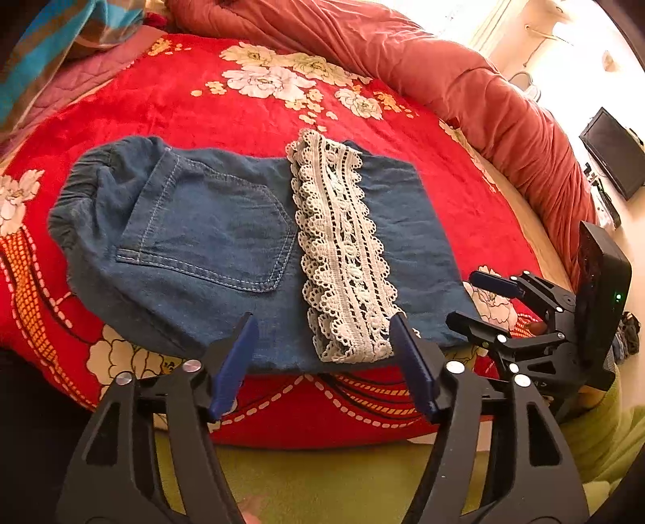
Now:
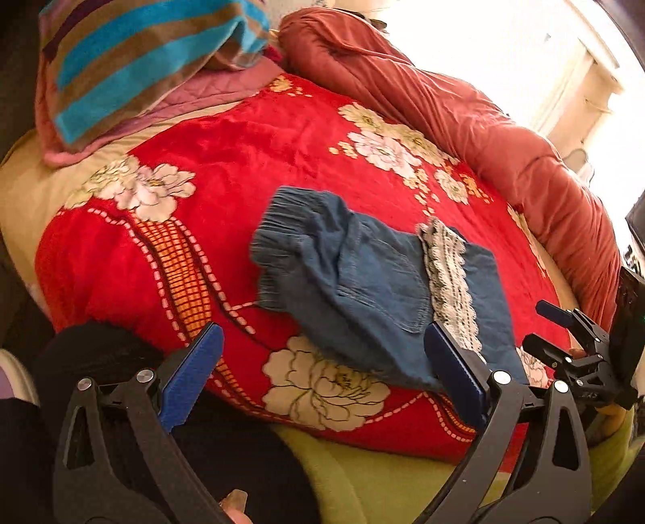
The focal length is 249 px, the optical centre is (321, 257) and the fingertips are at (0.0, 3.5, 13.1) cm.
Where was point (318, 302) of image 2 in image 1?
[94, 278]
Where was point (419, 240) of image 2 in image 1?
[288, 162]
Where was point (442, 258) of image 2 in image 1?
[316, 177]
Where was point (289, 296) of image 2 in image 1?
[75, 277]
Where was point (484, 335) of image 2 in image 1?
[402, 275]
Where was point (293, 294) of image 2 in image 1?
[76, 274]
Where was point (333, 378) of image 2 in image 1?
[158, 369]
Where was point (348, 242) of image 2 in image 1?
[150, 188]
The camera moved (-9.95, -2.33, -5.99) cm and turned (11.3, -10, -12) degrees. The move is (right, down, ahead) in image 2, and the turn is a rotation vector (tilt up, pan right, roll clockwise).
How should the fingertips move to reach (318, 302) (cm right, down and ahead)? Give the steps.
Match in image 1: (94, 278)
Lens distortion: too large to triangulate
Depth ≈ 16.4 cm
Right of the camera = (x − centre x) × depth / focal length = (318 − 321) × 16.4 / 249 = -0.2 cm
Down from the camera = (y − centre y) × depth / focal length = (302 − 257) × 16.4 / 249 = 3.0 cm
Offset = (right, down, depth) − fingertips = (-0.2, 3.0, 16.4) − (0.0, 3.5, 13.1) = (-0.2, -0.5, 3.3) cm
Between the fingers? no
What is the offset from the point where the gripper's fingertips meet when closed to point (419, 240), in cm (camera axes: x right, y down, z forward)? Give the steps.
Match in image 1: (288, 162)
Lens distortion: too large to triangulate
Depth ≈ 29.8 cm
Right of the camera ≈ 12.4 cm
Down from the camera ≈ -2.1 cm
Offset = (right, down, depth) − fingertips = (12.4, -2.1, 29.8) − (0.0, 3.5, 13.1) = (12.4, -5.6, 16.7) cm
Between the fingers? no
